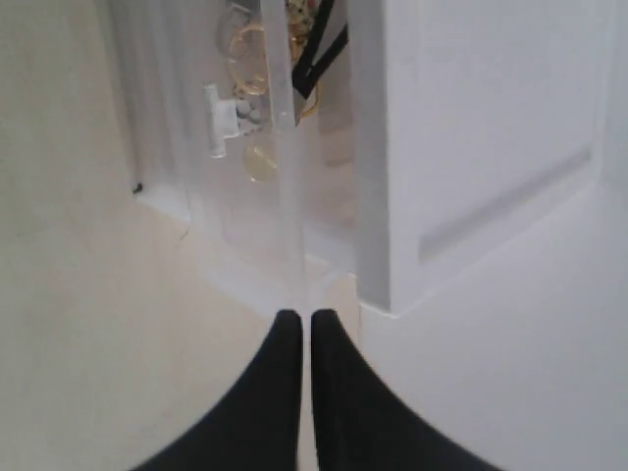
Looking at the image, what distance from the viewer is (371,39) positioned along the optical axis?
17.4 centimetres

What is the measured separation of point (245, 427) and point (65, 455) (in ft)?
1.267

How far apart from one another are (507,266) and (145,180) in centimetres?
31.6

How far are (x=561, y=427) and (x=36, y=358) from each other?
0.433 m

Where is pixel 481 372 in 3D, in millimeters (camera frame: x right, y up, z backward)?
(168, -155, -484)

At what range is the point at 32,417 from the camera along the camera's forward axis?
1.150ft

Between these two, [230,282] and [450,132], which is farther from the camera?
[230,282]

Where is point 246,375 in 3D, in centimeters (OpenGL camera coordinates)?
(-1.2, -2.8, -8.6)

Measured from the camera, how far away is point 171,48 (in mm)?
291

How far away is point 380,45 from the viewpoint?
0.172m

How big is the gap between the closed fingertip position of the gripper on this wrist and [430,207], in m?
0.112

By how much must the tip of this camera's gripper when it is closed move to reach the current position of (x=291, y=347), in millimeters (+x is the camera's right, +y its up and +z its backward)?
(-4, 6, 25)

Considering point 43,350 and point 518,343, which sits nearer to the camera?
point 43,350

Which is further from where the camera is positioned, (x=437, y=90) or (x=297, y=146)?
(x=297, y=146)

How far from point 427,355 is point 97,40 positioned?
436mm

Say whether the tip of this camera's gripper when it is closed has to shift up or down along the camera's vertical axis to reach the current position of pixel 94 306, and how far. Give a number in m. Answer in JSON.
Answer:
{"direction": "down", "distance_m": 0.036}

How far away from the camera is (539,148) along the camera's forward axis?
284mm

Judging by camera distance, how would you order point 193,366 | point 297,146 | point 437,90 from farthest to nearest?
point 193,366 → point 297,146 → point 437,90

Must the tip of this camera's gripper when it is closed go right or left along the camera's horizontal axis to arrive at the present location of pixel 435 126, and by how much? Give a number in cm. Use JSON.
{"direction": "right", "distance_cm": 5.2}

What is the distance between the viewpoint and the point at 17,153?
310 mm

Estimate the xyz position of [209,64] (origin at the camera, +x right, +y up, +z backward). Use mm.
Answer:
(-59, 87, -276)

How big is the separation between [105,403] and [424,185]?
0.323 meters

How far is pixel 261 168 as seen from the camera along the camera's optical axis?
0.867ft

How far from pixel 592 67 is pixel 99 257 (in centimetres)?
36.6

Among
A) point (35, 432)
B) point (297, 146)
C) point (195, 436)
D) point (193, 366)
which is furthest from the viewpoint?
point (193, 366)

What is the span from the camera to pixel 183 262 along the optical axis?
411 mm

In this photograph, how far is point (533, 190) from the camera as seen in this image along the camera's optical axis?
28.7 centimetres
